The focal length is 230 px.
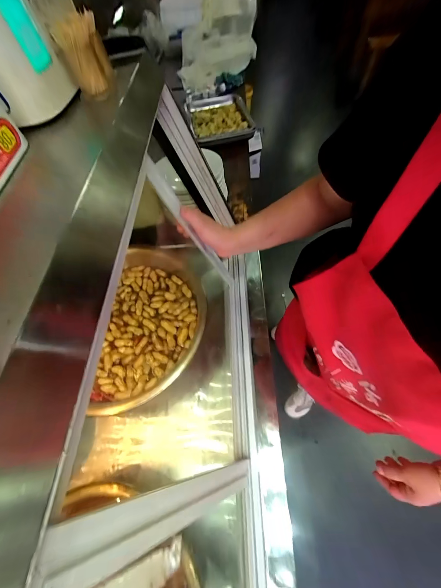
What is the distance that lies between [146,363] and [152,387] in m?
0.067

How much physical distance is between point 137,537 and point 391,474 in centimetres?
47.9

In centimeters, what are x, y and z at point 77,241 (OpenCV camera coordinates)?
(-25.2, -9.2, 41.1)

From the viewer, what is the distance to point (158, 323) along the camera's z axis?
0.583 m

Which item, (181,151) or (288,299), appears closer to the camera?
(181,151)

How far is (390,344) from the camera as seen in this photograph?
0.230 metres

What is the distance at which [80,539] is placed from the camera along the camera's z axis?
163 mm

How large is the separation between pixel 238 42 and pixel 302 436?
2033mm

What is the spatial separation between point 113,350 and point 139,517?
394 millimetres

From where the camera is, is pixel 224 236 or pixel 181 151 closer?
pixel 224 236

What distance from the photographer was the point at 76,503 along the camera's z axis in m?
0.380

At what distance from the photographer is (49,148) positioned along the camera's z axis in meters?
0.299

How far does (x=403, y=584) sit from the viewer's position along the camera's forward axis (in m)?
1.038

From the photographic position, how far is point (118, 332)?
1.891ft

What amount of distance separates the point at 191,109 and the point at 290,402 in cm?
142.3

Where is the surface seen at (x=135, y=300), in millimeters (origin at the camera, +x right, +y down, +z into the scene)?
(-225, 17, 622)

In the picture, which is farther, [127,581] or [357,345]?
[357,345]

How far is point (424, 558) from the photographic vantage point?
1056 mm

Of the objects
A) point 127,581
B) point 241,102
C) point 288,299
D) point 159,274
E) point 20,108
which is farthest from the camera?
point 288,299

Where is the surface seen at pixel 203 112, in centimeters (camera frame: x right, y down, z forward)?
(-7.7, -80.7, 104.0)

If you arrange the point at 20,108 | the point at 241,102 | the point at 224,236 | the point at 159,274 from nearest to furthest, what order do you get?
the point at 20,108 < the point at 224,236 < the point at 159,274 < the point at 241,102

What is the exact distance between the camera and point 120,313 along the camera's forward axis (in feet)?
1.983

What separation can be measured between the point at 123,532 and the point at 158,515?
49 millimetres
